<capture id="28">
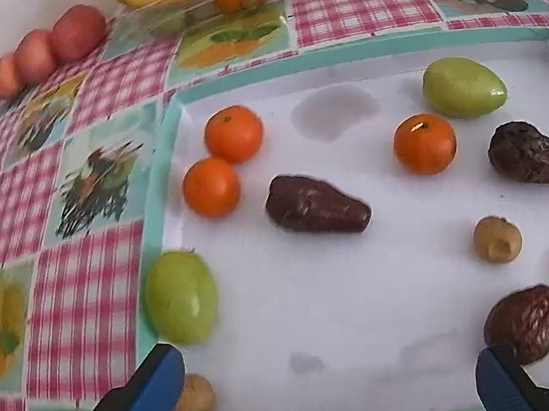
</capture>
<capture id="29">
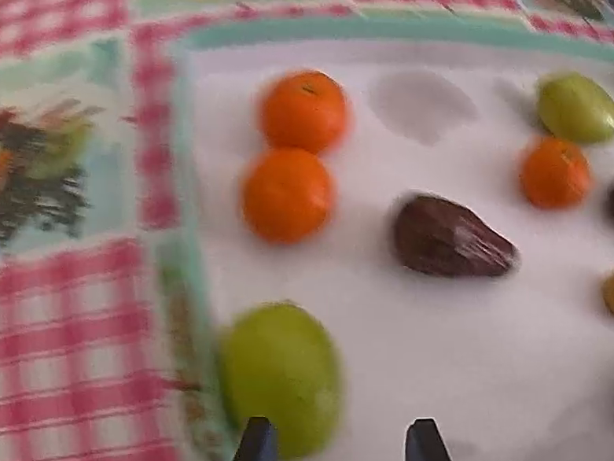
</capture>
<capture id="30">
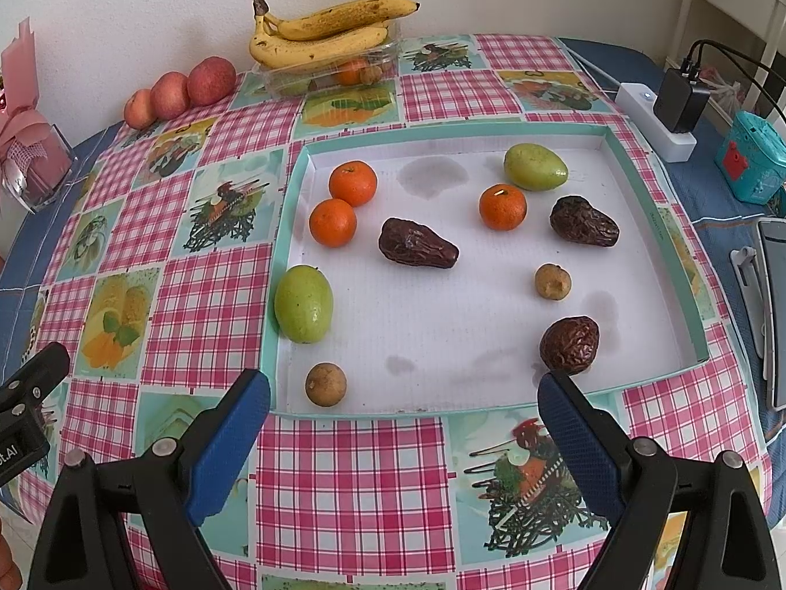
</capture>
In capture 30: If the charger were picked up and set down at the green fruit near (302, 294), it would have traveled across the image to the left.
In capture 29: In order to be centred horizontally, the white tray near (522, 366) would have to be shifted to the left.
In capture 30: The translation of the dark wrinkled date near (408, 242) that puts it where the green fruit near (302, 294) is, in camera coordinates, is 61mm left, 31mm down and 16mm back.
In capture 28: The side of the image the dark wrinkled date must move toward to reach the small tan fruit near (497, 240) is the right.
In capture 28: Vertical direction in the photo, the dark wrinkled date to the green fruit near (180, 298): down.
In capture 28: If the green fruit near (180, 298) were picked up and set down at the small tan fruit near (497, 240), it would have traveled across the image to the right.
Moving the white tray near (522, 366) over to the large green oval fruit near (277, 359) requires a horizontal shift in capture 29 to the left.
